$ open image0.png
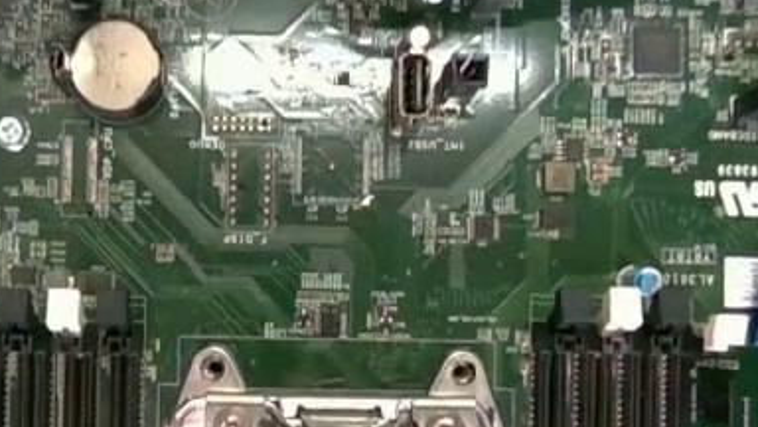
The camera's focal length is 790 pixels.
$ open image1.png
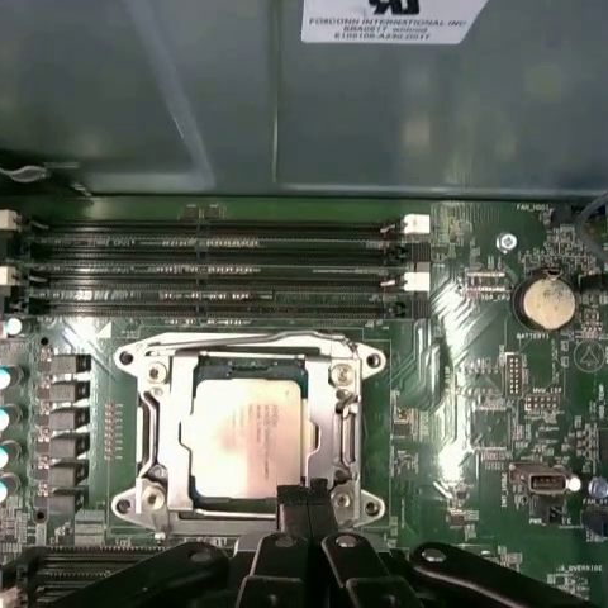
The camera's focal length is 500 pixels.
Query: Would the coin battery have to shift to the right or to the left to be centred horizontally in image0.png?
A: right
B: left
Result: A
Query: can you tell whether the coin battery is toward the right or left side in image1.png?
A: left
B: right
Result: B
